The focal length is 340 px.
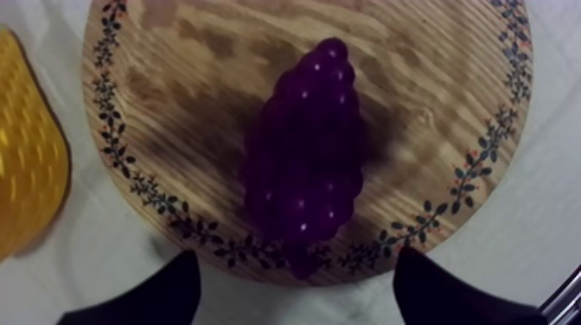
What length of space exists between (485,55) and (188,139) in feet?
0.705

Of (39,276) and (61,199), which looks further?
(39,276)

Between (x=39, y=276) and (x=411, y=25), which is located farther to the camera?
(x=39, y=276)

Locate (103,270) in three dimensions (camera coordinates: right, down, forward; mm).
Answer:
(-190, 107, 290)

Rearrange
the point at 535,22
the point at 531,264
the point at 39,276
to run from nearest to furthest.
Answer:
the point at 535,22 < the point at 531,264 < the point at 39,276

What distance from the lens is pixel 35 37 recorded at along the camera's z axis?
9.17 inches

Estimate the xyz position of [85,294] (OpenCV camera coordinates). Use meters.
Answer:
(-0.232, 0.146, 0.305)

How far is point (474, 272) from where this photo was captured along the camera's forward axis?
231 mm

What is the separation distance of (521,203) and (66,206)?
0.404 meters

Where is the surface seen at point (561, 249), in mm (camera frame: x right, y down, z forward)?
(238, 74, 214)

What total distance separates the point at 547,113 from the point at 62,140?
39.0 cm

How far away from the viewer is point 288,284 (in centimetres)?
25.1

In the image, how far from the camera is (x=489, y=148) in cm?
19.7

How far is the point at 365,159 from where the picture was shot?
0.221 metres

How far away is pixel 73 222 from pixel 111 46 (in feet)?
0.582

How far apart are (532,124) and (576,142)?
0.168 ft

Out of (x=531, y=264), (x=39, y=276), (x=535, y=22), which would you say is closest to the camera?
(x=535, y=22)

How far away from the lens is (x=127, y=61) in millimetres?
226

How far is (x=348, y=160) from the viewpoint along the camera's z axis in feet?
0.703

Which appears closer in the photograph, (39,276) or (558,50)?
(558,50)

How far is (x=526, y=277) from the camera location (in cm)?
22.5

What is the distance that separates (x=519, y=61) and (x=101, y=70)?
0.312 meters

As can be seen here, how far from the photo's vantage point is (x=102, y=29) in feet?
0.719
